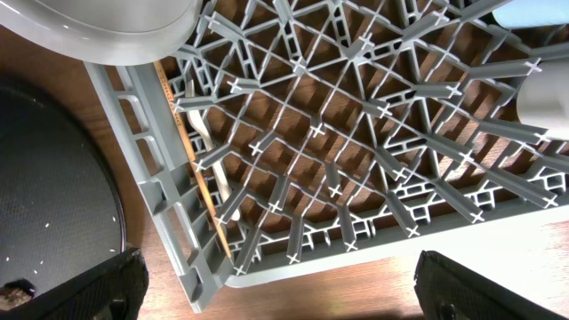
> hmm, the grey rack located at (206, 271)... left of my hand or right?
left
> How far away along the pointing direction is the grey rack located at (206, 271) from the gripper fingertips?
15.7 centimetres
